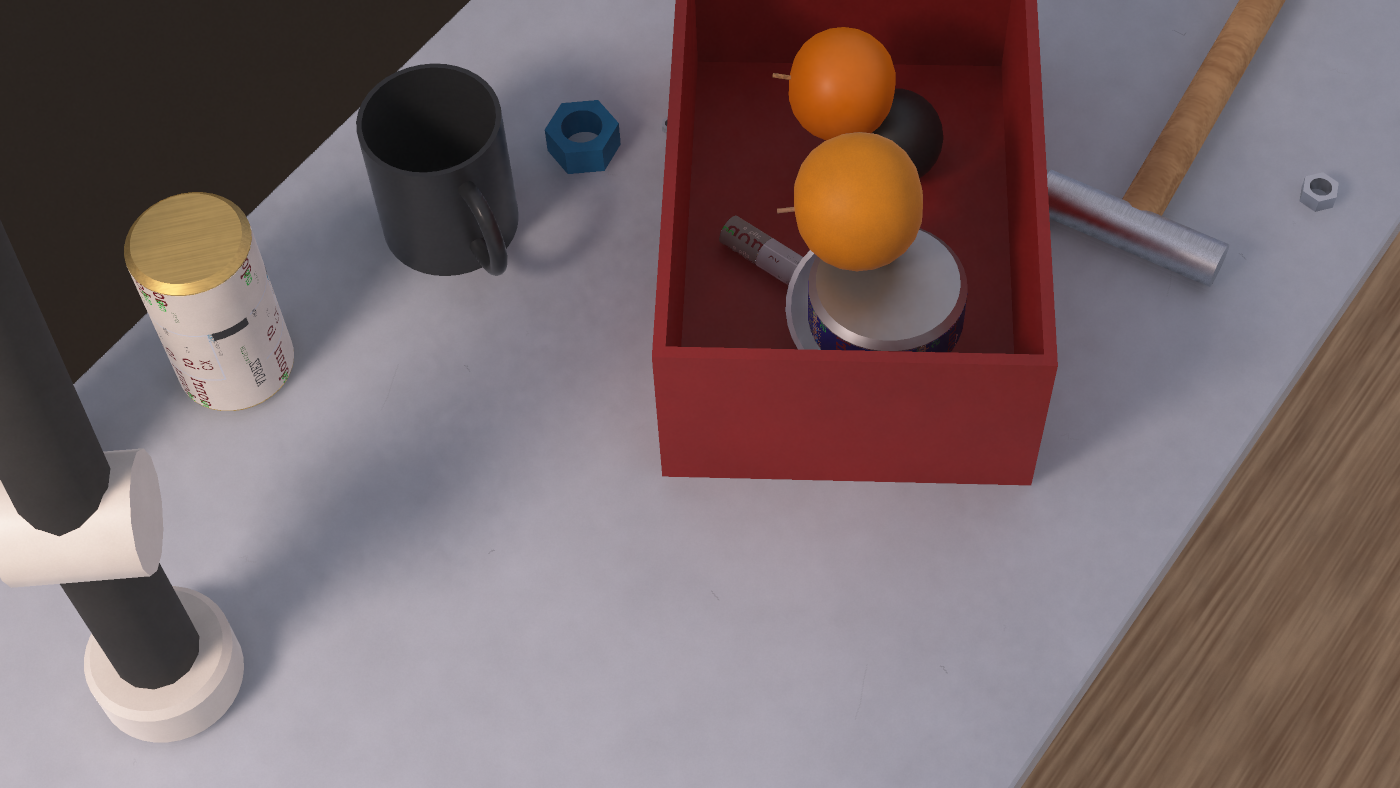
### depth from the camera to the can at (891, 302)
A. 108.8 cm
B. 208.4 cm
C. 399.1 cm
A

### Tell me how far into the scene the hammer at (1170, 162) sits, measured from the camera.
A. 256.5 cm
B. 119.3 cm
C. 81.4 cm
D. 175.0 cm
B

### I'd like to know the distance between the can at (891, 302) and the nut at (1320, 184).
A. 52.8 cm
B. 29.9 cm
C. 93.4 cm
B

